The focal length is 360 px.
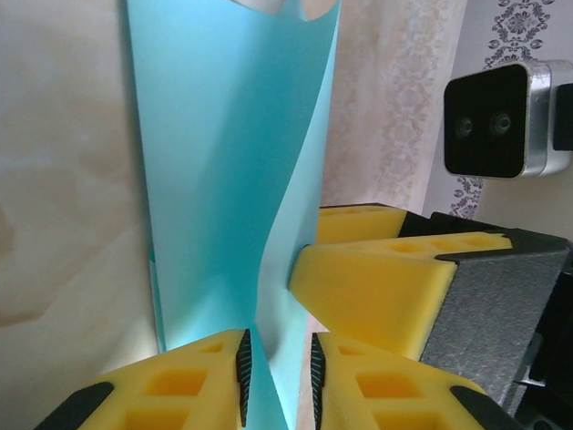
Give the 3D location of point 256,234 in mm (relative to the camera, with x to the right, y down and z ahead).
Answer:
(-10, 6, 116)

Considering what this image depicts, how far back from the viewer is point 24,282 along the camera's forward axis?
0.064 m

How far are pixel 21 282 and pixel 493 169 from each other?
0.502ft

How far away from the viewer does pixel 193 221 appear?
0.100 meters

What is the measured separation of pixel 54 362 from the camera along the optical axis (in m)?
0.073

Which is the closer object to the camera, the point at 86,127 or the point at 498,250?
the point at 86,127

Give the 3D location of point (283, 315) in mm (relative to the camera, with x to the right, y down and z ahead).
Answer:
(-1, 30, 105)

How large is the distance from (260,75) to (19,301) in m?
0.085

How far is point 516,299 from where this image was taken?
9.2cm

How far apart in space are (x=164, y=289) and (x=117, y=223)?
25 mm

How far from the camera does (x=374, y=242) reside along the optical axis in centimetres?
10.4

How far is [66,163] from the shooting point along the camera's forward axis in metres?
0.067

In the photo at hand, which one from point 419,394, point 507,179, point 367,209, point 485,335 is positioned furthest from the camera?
point 367,209

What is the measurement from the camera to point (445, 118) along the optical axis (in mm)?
159

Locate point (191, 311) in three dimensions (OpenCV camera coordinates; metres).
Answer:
(-0.028, 0.029, 0.107)

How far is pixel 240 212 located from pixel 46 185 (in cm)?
5.7

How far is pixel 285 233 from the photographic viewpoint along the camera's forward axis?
0.099 m

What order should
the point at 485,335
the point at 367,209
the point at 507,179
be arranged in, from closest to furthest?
the point at 485,335
the point at 507,179
the point at 367,209

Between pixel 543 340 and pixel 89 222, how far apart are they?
128 millimetres

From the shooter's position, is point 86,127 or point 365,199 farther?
point 365,199

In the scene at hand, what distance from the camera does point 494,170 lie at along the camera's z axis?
0.459ft

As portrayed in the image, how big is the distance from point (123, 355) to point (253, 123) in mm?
74

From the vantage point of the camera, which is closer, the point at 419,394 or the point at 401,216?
the point at 419,394
